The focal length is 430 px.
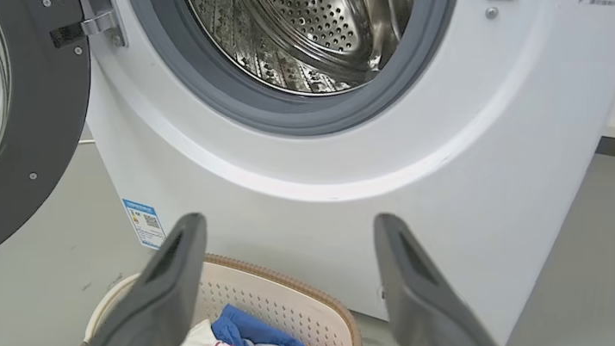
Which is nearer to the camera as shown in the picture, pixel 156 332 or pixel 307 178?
pixel 156 332

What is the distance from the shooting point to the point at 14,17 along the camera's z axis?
401 millimetres

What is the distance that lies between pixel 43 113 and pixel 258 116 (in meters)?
0.234

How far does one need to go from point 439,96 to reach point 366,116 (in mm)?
73

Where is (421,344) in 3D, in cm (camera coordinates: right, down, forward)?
(2.2, 3.3, 8.0)

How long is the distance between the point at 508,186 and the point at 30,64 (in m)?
0.488

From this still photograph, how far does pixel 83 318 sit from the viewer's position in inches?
26.35

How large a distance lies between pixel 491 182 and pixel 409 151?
3.27 inches

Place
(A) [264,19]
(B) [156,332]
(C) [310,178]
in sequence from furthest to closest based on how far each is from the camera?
1. (A) [264,19]
2. (C) [310,178]
3. (B) [156,332]

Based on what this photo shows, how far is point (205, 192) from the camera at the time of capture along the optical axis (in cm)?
58.3

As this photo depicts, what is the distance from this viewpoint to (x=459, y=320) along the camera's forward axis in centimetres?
7.8

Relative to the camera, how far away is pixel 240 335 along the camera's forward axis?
1.702 feet

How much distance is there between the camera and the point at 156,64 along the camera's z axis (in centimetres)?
50.9

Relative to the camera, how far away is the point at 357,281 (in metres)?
0.577

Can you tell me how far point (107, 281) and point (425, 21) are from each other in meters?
0.665

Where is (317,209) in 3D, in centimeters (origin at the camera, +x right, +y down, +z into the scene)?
(1.1, 4.5, 52.0)

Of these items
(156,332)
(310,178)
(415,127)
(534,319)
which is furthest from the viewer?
(534,319)

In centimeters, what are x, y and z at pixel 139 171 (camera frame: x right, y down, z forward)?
(-24.9, -0.2, 61.7)

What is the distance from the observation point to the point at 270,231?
58.1 centimetres

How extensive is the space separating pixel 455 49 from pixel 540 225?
19.2 cm

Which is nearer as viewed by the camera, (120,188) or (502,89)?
(502,89)

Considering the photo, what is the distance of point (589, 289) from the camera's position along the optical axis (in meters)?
0.675
